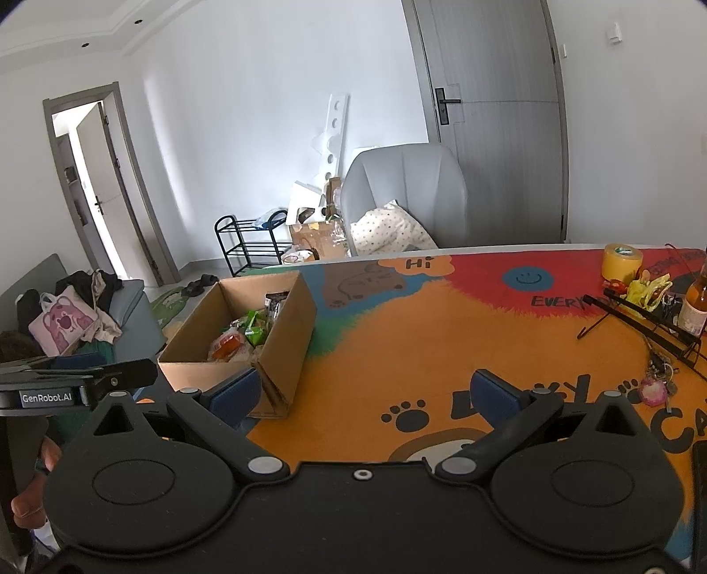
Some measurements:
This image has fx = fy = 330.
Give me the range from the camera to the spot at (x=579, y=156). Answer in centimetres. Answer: 146.6 centimetres.
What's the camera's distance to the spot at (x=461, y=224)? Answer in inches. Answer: 43.6 inches.
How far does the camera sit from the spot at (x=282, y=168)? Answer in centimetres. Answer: 223.7 centimetres.
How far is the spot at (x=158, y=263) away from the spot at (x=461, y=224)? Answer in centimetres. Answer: 293.3 centimetres.
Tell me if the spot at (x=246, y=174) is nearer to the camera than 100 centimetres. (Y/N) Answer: N.
